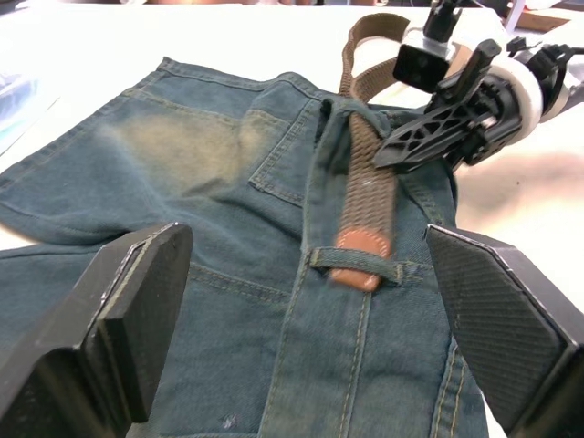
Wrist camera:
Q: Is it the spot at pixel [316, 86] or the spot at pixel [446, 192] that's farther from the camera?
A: spot at pixel [316, 86]
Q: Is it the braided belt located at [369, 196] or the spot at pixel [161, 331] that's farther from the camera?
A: braided belt located at [369, 196]
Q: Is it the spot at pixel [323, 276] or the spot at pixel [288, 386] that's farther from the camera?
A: spot at pixel [323, 276]
